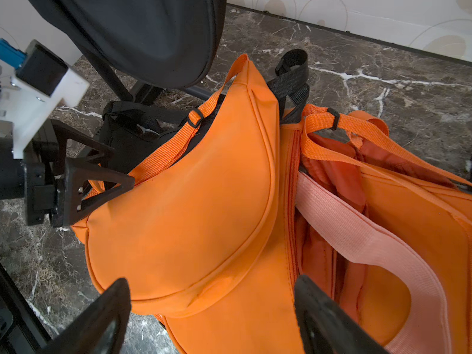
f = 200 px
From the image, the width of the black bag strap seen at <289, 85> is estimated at 0.048 m.
